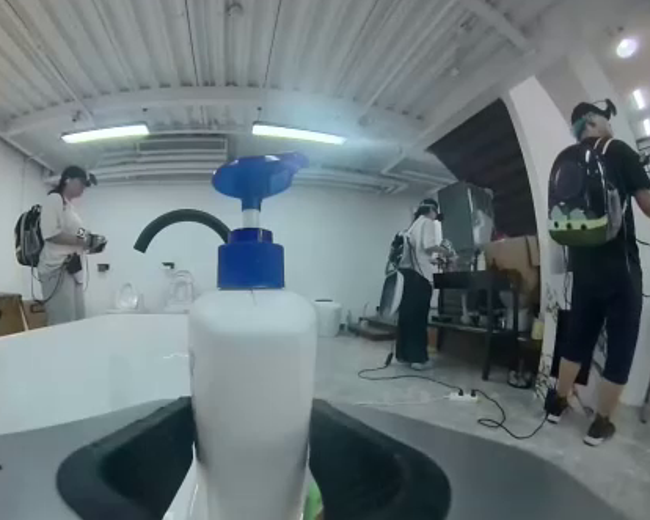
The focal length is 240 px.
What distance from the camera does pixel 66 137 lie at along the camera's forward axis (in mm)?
1574

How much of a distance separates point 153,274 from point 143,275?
0.519ft

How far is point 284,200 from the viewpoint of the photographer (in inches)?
151.03

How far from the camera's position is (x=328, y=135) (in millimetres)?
2775

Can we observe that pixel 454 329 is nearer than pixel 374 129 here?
Yes

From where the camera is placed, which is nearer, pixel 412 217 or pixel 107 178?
pixel 107 178

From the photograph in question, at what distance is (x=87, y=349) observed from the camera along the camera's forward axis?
1.905ft

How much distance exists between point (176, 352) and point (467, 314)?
252.9cm

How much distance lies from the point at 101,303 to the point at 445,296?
480.5 cm

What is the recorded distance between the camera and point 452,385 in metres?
1.63

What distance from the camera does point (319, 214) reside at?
158.94 inches

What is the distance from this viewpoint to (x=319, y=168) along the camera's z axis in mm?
3792

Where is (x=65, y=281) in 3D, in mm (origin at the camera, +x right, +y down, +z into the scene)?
(-1698, 105, 962)

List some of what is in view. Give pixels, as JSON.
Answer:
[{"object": "bottle", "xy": [250, 396]}]

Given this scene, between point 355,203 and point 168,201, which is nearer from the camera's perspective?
point 168,201

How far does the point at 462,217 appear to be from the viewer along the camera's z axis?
2854 mm

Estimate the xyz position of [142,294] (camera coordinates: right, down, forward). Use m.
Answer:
(-2.704, 0.485, 2.808)

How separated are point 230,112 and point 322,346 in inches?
122.80
